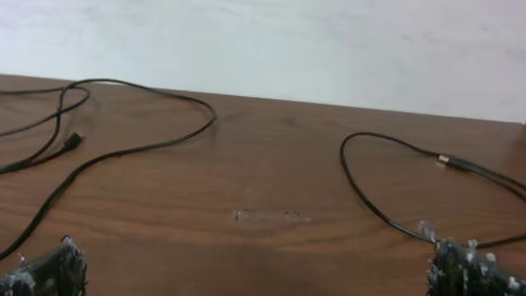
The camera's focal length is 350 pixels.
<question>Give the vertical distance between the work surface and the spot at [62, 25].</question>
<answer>9.2 cm</answer>
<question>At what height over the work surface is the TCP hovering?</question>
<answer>16.6 cm</answer>
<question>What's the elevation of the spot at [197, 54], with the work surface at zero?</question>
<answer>6.7 cm</answer>
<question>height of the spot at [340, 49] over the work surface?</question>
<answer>10.0 cm</answer>
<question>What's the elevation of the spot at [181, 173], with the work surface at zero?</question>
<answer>0.0 cm</answer>
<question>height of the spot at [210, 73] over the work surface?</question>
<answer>3.8 cm</answer>
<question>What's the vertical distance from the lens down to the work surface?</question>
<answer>24.5 cm</answer>
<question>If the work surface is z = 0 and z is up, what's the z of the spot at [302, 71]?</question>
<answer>5.8 cm</answer>
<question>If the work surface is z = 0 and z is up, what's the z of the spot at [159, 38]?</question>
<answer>8.7 cm</answer>
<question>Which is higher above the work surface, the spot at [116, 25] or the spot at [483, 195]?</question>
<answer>The spot at [116, 25]</answer>
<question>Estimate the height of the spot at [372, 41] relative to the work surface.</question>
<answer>11.9 cm</answer>
